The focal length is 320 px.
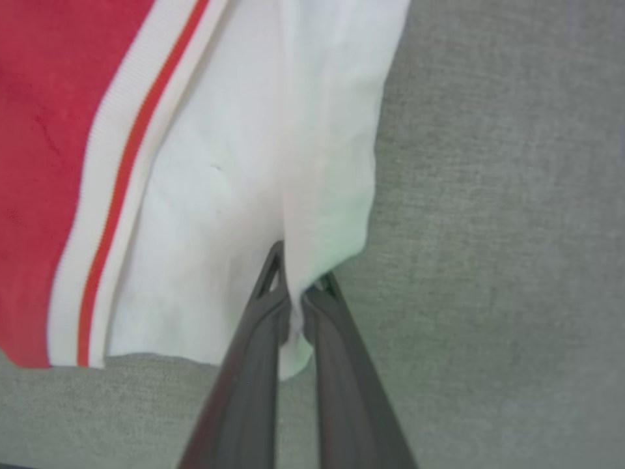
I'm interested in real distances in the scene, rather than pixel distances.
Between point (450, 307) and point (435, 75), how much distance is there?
0.253ft

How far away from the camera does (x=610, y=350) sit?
0.412 ft

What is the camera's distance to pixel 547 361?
123mm

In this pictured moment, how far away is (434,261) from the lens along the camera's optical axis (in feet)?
0.363

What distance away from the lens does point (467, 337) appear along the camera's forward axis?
11.8cm

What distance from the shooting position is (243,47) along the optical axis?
0.291ft

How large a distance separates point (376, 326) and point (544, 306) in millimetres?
63

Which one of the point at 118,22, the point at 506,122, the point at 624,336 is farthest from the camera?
the point at 624,336

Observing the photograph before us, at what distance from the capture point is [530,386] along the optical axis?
0.405 feet

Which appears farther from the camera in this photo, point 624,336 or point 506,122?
point 624,336

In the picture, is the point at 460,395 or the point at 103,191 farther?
the point at 460,395

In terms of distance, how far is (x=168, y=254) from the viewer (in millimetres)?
101

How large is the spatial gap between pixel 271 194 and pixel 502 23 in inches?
3.54

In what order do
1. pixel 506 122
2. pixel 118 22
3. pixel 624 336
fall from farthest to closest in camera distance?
pixel 624 336 > pixel 506 122 > pixel 118 22

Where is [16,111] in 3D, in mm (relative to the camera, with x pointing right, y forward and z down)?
(-86, 84, -36)

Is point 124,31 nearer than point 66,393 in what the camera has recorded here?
Yes

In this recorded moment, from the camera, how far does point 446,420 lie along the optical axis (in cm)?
12.3

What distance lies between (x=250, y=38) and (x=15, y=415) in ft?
0.521

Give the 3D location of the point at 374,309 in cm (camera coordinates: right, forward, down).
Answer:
(2.1, 11.1, 2.6)

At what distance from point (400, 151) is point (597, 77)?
7.3 centimetres

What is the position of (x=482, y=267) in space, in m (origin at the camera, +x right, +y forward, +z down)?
(0.059, 0.113, 0.011)

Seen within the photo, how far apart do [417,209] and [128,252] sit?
0.314 ft

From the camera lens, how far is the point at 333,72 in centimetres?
8.9
